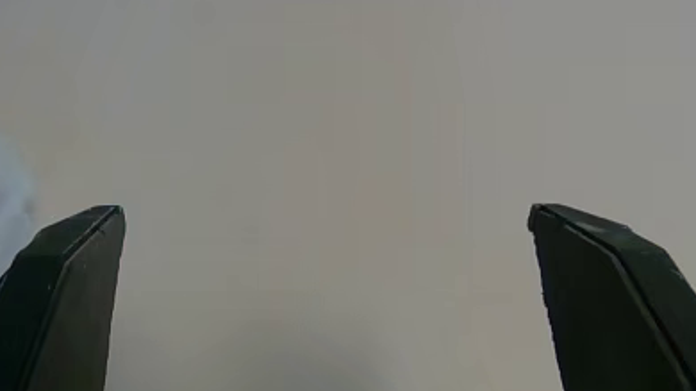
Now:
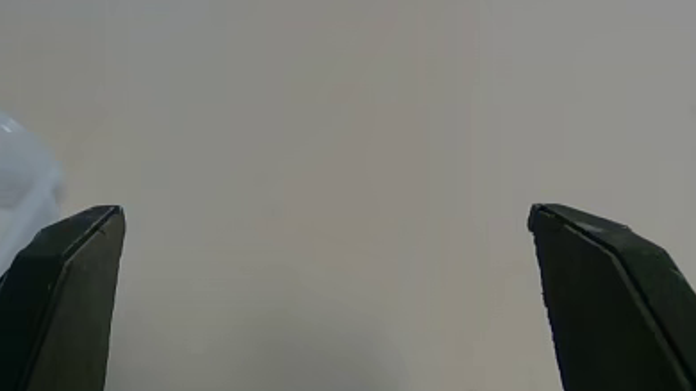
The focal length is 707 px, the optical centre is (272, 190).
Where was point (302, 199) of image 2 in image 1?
[285, 205]
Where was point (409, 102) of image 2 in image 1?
[391, 107]
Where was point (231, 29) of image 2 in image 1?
[209, 37]
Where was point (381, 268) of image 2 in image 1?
[366, 274]
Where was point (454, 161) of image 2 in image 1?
[437, 165]
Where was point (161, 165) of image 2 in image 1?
[140, 173]
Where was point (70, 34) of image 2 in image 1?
[45, 44]
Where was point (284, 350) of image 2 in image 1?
[270, 360]
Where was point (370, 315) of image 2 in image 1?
[357, 321]
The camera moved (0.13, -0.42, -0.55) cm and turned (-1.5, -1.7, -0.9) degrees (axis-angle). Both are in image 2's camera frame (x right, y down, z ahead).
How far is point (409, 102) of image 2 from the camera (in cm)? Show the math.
In image 1: (391, 107)
Lens distortion: small
Corrected for the turn = (391, 107) rotated by (1.5, 1.7, 0.9) degrees = (415, 90)
Shift in y = 90 − 102 = -12 px
Pixels from centre = 90 − 190 = -100 px
Depth = (focal length × move down − pixels from centre × move ahead) / shift = (707 × (-0.42) − (-100) × (-0.55)) / (-12) = (-296.94 − 55) / (-12) = -351.94 / (-12) = 29.3 cm
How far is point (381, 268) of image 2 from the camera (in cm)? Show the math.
In image 1: (366, 274)
Lens distortion: small
Corrected for the turn = (366, 274) rotated by (1.5, 1.7, 0.9) degrees = (386, 257)
Shift in y = 257 − 268 = -11 px
Pixels from centre = 257 − 190 = 67 px
Depth = (focal length × move down − pixels from centre × move ahead) / shift = (707 × (-0.42) − 67 × (-0.55)) / (-11) = (-296.94 − (-36.85)) / (-11) = -260.09 / (-11) = 23.6 cm
